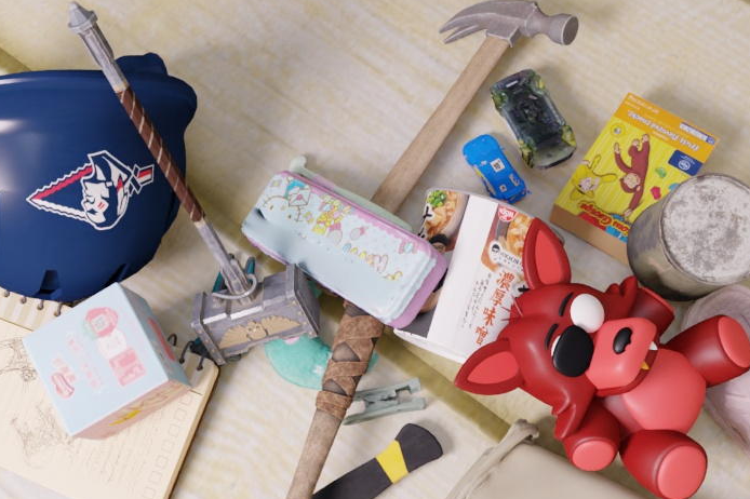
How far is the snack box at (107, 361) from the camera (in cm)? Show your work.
Opposite edges: (48, 396), (163, 332)
Actual span ≈ 10.9 cm
Apparent span = √((163 − 48)² + (396 − 332)²) = 132 px
Focal length ≈ 990 px
Distance = focal length × actual span / apparent span = 990 × 10.9 / 132 = 81.8 cm
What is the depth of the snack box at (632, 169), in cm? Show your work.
Opposite edges: (675, 114), (588, 243)
Actual span ≈ 13.7 cm
Apparent span = √((675 − 588)² + (243 − 114)²) = 156 px
Distance = focal length × actual span / apparent span = 990 × 13.7 / 156 = 86.9 cm
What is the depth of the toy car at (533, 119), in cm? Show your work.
Opposite edges: (510, 74), (559, 164)
Actual span ≈ 9.3 cm
Apparent span = √((559 − 510)² + (164 − 74)²) = 102 px
Distance = focal length × actual span / apparent span = 990 × 9.3 / 102 = 90.3 cm
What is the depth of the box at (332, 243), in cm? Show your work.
Opposite edges: (262, 191), (429, 297)
Actual span ≈ 16.7 cm
Apparent span = √((429 − 262)² + (297 − 191)²) = 198 px
Distance = focal length × actual span / apparent span = 990 × 16.7 / 198 = 83.5 cm
